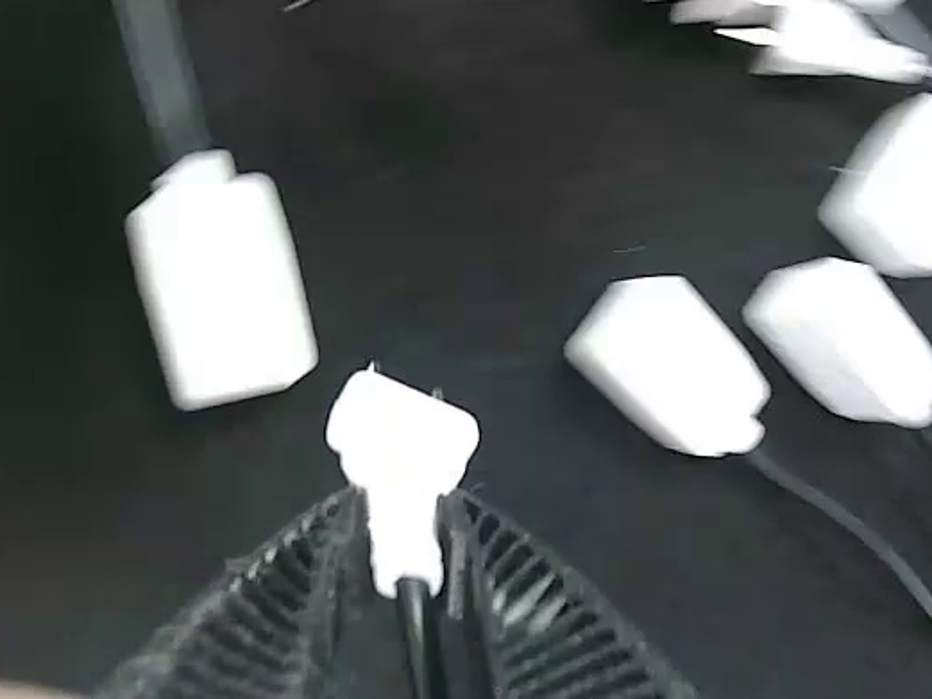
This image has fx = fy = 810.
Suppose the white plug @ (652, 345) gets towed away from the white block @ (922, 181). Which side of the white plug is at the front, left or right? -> left
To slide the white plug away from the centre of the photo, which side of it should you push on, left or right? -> left
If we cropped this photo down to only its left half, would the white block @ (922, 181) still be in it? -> no
